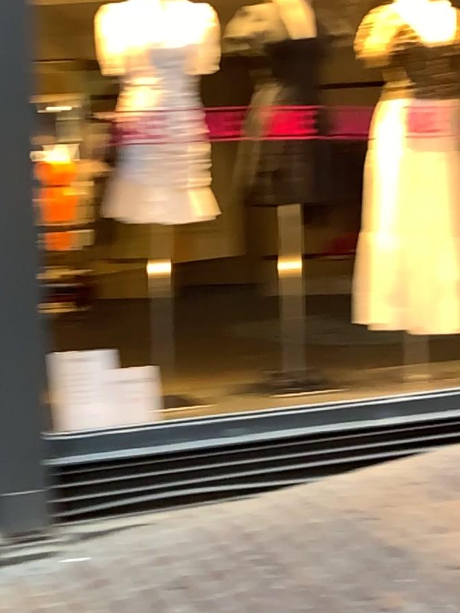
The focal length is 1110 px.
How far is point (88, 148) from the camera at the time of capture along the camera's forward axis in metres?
4.30

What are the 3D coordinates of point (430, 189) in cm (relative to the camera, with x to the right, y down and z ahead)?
(86, -50, 481)

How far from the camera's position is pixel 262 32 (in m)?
4.61

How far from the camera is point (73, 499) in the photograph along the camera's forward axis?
411cm

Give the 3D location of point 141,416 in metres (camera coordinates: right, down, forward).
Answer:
(-0.33, 0.41, 4.20)

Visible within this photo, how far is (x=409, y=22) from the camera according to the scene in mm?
4819

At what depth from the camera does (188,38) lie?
14.2 ft

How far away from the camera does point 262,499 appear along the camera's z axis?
421 centimetres

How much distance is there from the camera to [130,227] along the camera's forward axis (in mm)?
4359

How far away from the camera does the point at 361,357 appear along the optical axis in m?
4.85

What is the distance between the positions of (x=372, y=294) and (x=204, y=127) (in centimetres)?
119

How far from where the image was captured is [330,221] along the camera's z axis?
191 inches

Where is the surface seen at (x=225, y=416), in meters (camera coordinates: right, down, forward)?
(-0.02, 0.42, 4.34)
